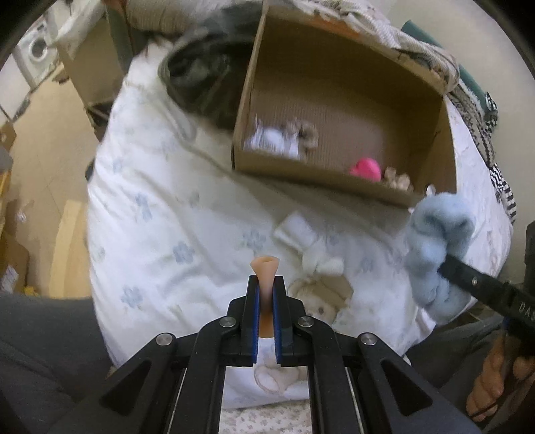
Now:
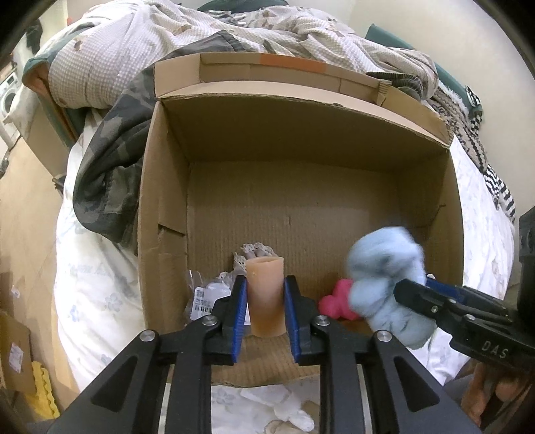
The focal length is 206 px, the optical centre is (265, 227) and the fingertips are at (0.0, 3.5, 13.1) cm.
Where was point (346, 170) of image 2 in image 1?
[369, 100]
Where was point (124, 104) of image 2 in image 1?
[209, 23]
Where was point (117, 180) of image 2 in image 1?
[199, 63]
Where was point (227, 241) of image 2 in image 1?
[280, 114]
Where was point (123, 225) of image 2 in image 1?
[201, 89]
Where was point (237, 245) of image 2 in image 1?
[287, 118]
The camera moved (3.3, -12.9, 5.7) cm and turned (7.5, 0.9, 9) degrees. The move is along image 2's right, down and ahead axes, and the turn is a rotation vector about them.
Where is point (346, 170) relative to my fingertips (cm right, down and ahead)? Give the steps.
In image 1: (369, 100)
Lens distortion: too large to triangulate
Depth ≈ 23.3 cm
Right of the camera ≈ 10.0 cm
Down from the camera ≈ -7.0 cm
Offset = (right, down, depth) - fingertips = (10.0, -7.0, 23.3) - (0.0, 3.5, 13.1) = (10.0, -10.5, 10.2) cm
Would closing now pinch that exact spot? no
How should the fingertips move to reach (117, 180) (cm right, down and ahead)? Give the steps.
In image 1: (199, 63)
Lens distortion: too large to triangulate
Depth ≈ 17.5 cm
Right of the camera ≈ -15.8 cm
Down from the camera ≈ -5.0 cm
Offset = (right, down, depth) - fingertips = (-15.8, -5.0, 17.5) - (0.0, 3.5, 13.1) = (-15.8, -8.5, 4.4) cm
Would closing now pinch that exact spot? no
